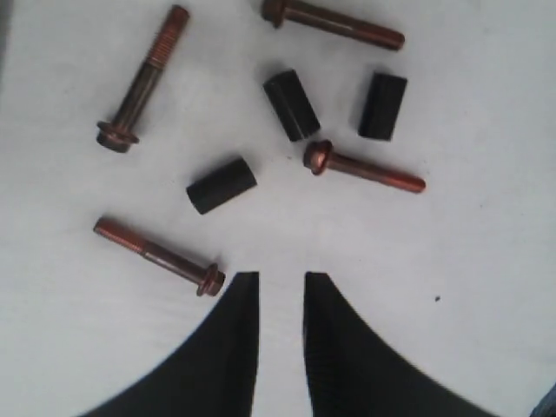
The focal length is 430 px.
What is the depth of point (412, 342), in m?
0.29
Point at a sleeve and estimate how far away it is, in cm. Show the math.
Location: (221, 184)
Opposite edges: (191, 201), (250, 168)
Size in pixels = √((250 − 191)² + (201 − 168)²) = 68 px
Physical size ≈ 3.5 cm
Depth = focal length × physical size ÷ size in pixels = 430 × 3.5 ÷ 68 = 22.1 cm
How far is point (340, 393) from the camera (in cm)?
6.6
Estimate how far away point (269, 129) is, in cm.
25.5
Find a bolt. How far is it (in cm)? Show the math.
Location: (161, 255)
Opposite edges: (104, 216), (220, 287)
Size in pixels = √((220 − 104)² + (287 − 216)²) = 136 px
Physical size ≈ 7.6 cm
Depth = focal length × physical size ÷ size in pixels = 430 × 7.6 ÷ 136 = 24.0 cm
